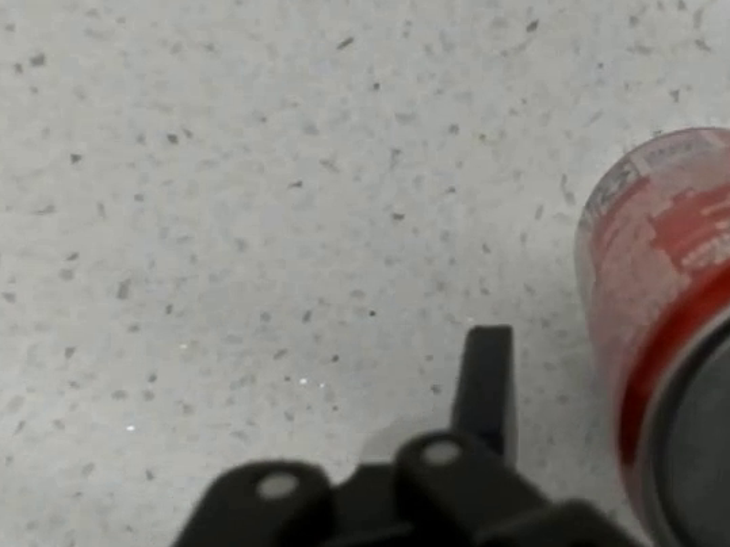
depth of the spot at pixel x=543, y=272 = 23.2 centimeters
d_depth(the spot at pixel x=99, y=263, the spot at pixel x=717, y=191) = 8.1 centimeters
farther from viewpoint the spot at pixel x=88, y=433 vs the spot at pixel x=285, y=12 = the spot at pixel x=88, y=433
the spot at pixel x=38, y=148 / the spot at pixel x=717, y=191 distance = 15.3 centimeters
